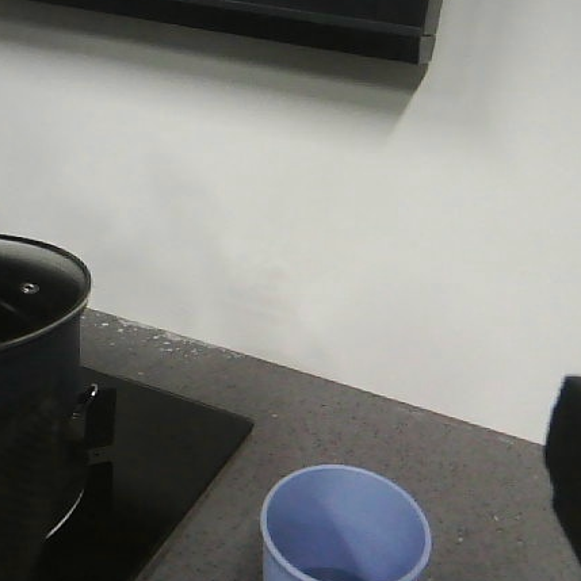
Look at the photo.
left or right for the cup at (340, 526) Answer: right
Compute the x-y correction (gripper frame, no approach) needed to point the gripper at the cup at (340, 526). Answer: 14 mm to the right / 205 mm down
